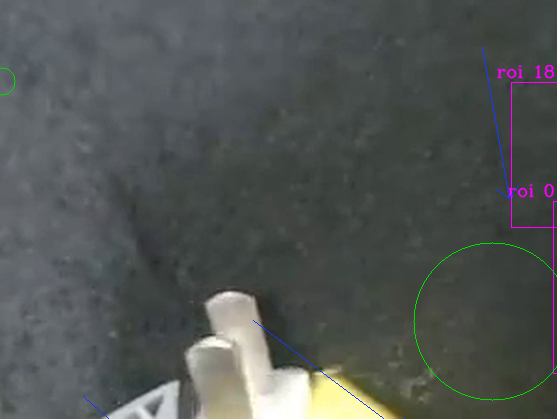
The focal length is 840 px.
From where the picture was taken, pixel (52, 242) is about 4.5 inches away.
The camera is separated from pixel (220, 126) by 4.4 inches.
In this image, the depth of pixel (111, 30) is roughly 4.2 inches.
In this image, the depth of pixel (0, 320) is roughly 4.6 inches.
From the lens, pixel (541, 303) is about 4.7 inches away.
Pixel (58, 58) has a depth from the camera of 4.2 inches.
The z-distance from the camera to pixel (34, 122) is 4.3 inches.
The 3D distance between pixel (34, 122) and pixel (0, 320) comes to 1.1 inches.
